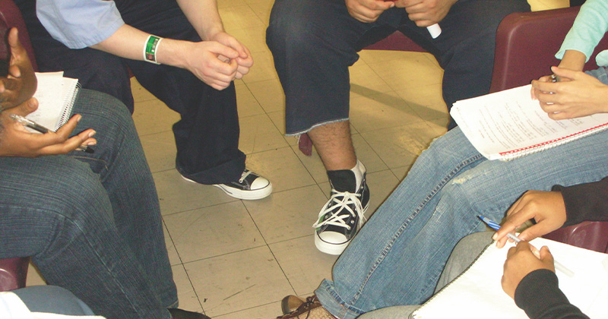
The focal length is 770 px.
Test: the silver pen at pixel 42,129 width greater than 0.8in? no
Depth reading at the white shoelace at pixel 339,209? 61.9in
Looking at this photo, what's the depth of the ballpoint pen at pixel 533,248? 40.6in
